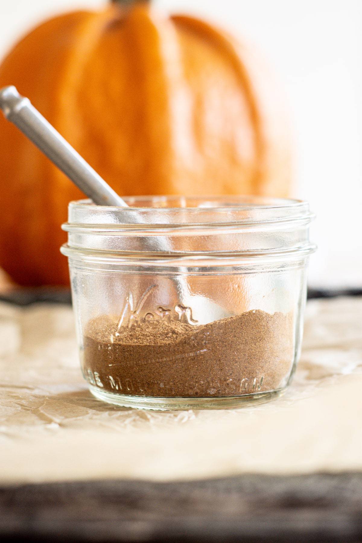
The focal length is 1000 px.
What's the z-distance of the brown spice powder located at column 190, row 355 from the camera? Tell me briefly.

Close to 0.285 m.

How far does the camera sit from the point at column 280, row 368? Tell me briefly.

Around 0.298 m.

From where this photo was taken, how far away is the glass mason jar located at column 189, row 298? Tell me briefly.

Depth: 0.290 m.

